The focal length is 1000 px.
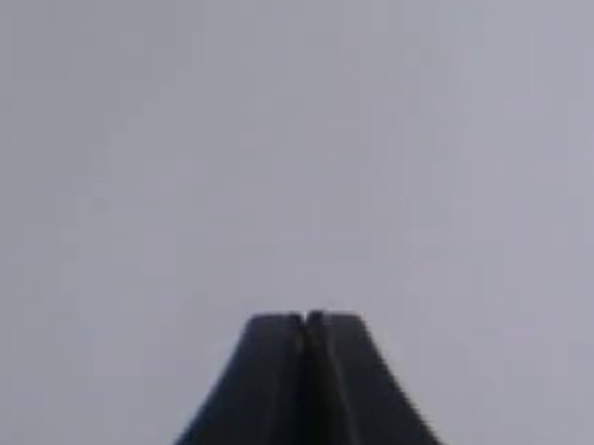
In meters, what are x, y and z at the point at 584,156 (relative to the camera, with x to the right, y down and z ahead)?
(0.106, -0.024, 0.368)

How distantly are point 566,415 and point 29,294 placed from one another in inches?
7.94

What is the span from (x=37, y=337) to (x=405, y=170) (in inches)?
5.91

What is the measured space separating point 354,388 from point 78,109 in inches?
11.82

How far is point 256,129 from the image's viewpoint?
14.74 inches

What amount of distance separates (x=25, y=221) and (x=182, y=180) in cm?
6.1

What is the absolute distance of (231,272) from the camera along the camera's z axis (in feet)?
1.237

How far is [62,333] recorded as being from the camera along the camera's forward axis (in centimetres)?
38.2

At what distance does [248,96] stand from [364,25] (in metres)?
0.051

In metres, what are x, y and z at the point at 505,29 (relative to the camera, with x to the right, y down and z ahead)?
(0.078, -0.072, 0.368)

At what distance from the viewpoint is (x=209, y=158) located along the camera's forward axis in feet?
1.233

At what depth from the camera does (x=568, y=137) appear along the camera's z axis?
0.369 meters

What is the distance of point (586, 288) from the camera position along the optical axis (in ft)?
1.215

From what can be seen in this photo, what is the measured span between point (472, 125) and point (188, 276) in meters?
0.119

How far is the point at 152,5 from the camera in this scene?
0.376 m

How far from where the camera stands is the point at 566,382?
372 millimetres

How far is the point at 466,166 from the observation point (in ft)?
1.217

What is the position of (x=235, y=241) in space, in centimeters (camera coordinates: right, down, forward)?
(-2.3, 0.7, 37.6)
